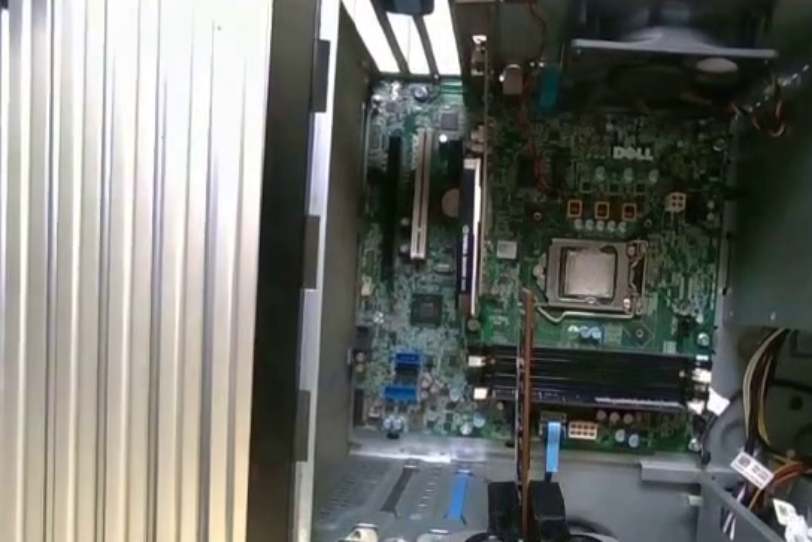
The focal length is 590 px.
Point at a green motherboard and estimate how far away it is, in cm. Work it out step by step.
Position in the image: (602, 212)
Edge pixels: (361, 253), (717, 278)
Span in the image = sqrt((717 - 361)^2 + (278 - 253)^2) = 357 px
Real span: about 24.4 cm
Distance = focal length * real span / span in the image = 590 * 24.4 / 357 = 40.3 cm
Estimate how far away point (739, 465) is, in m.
0.38
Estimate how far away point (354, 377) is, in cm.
41.0
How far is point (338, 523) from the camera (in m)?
0.29
